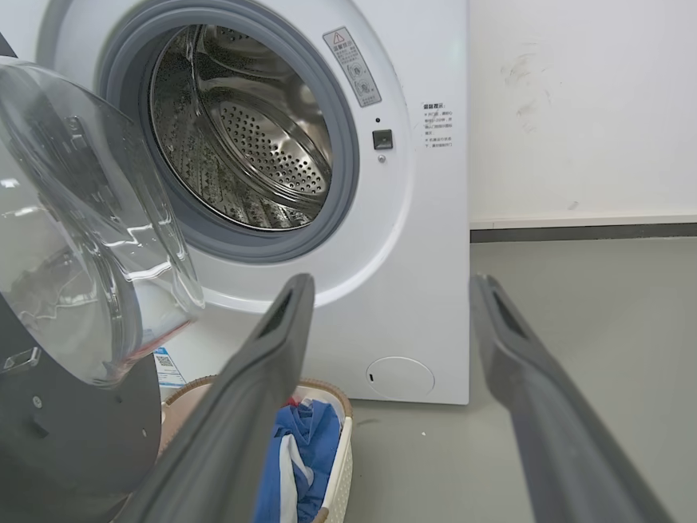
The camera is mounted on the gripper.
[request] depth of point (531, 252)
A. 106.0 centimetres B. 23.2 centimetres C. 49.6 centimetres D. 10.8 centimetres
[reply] A
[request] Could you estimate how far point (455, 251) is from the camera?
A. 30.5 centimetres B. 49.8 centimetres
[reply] B
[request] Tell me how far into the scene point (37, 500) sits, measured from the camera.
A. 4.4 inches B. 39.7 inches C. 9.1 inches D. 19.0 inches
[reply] C
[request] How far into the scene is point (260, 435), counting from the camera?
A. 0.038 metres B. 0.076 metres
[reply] B
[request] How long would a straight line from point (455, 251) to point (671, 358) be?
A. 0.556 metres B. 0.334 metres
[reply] A
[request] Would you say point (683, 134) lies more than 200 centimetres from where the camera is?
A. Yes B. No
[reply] B
